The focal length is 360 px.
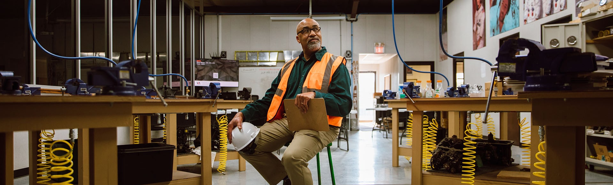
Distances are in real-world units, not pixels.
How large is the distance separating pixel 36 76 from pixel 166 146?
267 centimetres

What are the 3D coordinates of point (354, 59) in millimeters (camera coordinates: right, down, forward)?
(1294, -892, 9664)

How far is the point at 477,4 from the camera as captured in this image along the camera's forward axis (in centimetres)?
740

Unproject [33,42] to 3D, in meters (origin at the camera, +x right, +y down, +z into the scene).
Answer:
(-2.91, -0.53, 3.86)

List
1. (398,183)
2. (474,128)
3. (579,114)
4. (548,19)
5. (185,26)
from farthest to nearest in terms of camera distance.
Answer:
(185,26) > (474,128) > (548,19) > (398,183) > (579,114)

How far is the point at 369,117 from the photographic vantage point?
47.0ft

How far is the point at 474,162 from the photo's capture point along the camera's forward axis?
253cm

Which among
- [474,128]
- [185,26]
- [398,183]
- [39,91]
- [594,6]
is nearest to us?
[39,91]

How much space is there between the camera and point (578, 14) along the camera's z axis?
3885 mm

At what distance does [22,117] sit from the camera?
3.48 ft

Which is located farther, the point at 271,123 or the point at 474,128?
the point at 474,128

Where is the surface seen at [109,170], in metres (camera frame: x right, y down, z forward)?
(-0.67, 0.27, 1.23)

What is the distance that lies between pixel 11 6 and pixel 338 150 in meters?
4.43

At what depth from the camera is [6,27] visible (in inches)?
157

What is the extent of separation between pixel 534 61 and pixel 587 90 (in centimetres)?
17

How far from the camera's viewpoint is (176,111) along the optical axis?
7.54ft

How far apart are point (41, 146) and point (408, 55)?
8527 millimetres

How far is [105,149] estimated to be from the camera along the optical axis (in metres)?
1.23

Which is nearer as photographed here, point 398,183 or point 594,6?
point 398,183

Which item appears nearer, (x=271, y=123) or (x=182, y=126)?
(x=271, y=123)

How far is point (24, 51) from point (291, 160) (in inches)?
147

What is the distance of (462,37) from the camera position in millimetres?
8258

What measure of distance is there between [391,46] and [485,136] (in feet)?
12.5
